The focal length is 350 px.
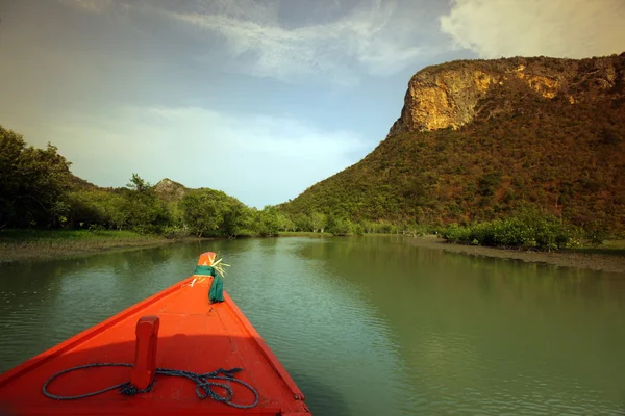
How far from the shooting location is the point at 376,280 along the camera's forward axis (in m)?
17.9

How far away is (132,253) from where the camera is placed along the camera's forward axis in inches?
1048

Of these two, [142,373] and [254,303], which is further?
[254,303]

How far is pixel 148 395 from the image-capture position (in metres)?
3.06

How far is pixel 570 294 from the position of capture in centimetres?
1492

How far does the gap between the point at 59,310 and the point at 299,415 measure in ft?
34.3

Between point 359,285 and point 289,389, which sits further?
point 359,285

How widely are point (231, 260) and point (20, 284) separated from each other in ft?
39.8

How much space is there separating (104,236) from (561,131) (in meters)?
81.9

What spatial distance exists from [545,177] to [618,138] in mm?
14370

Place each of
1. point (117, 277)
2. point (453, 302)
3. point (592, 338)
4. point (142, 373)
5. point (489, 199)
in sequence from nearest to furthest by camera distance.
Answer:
point (142, 373), point (592, 338), point (453, 302), point (117, 277), point (489, 199)

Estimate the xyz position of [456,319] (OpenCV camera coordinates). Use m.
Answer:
(4.50, 3.49, 10.91)

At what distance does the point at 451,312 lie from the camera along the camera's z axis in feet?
38.5

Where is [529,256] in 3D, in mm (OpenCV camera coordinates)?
(17762, 3961, 28609)

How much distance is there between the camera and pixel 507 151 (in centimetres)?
7331

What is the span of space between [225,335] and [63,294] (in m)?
10.3

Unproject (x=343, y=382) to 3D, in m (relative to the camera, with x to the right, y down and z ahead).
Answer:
(0.57, 3.22, 6.46)

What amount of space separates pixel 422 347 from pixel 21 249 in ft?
80.4

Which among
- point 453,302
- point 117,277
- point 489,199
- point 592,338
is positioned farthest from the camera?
point 489,199

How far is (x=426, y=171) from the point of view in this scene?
251 feet

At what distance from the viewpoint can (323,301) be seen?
12898 mm

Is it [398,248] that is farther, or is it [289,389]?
[398,248]

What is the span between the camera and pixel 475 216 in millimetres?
62875
